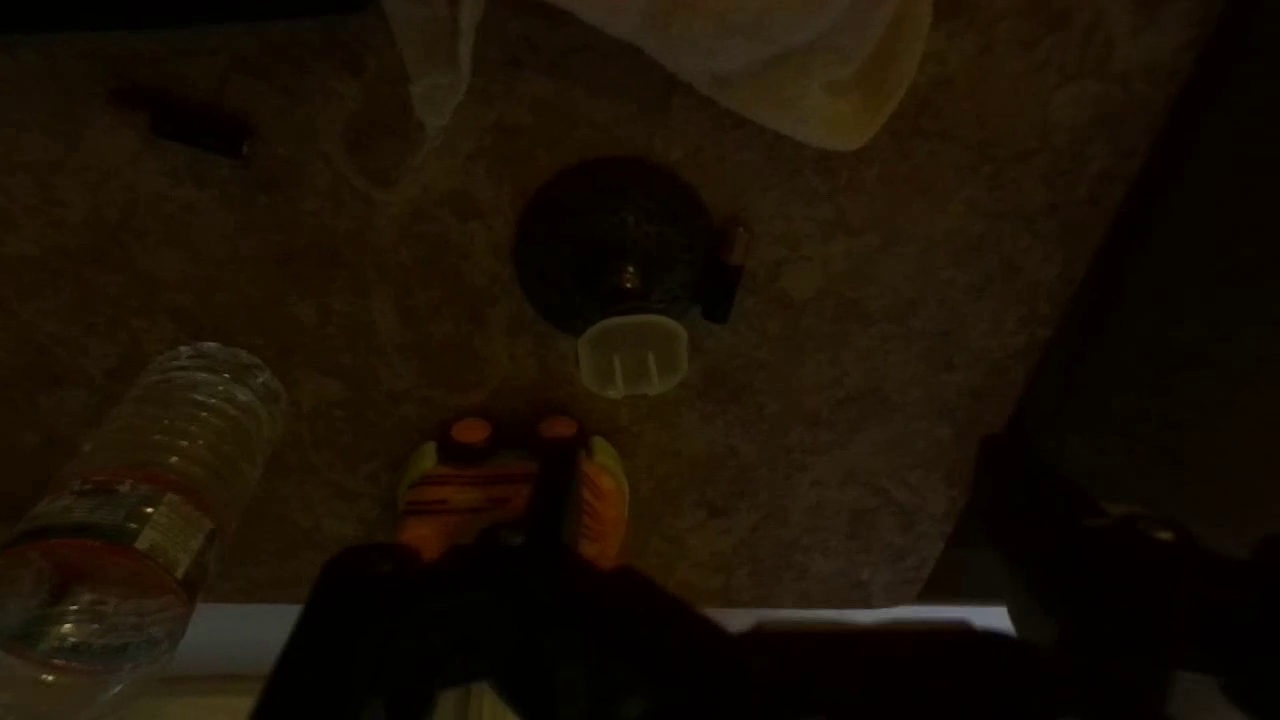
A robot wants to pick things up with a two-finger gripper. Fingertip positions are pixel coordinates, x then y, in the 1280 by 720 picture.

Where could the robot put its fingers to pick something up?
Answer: [[199, 166], [203, 86]]

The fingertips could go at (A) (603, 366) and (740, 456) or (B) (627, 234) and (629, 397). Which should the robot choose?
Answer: B

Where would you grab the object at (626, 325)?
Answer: [[544, 261], [701, 371]]

